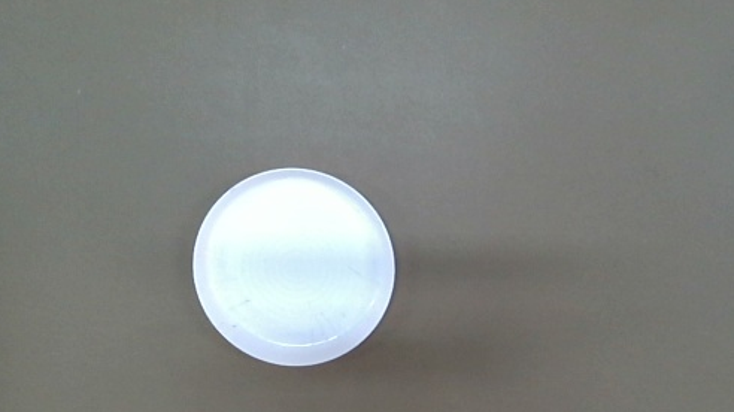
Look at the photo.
Judging by the image, how wide do you think the pink plate is (centimeters)? Return JSON.
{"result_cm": 18.6}
